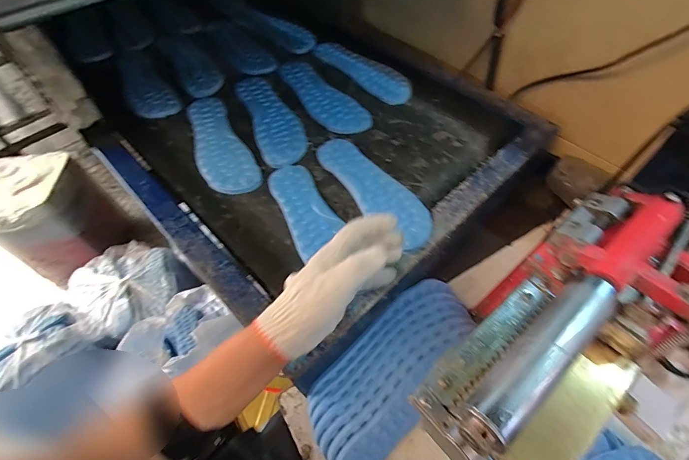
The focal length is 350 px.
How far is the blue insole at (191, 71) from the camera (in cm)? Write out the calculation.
Edges: (168, 36), (213, 95)
True span ≈ 15.7 cm
Apparent span = √((213 - 168)² + (95 - 36)²) = 74 px
Depth = focal length × true span / apparent span = 350 × 15.7 / 74 = 74.3 cm
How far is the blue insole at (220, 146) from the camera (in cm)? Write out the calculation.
Edges: (192, 102), (246, 193)
True span ≈ 18.1 cm
Apparent span = √((246 - 192)² + (193 - 102)²) = 106 px
Depth = focal length × true span / apparent span = 350 × 18.1 / 106 = 59.8 cm
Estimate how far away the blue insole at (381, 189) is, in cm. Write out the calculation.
Edges: (323, 144), (428, 240)
True span ≈ 21.7 cm
Apparent span = √((428 - 323)² + (240 - 144)²) = 142 px
Depth = focal length × true span / apparent span = 350 × 21.7 / 142 = 53.5 cm
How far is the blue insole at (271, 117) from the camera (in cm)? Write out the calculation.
Edges: (256, 77), (292, 165)
True span ≈ 17.2 cm
Apparent span = √((292 - 256)² + (165 - 77)²) = 95 px
Depth = focal length × true span / apparent span = 350 × 17.2 / 95 = 63.4 cm
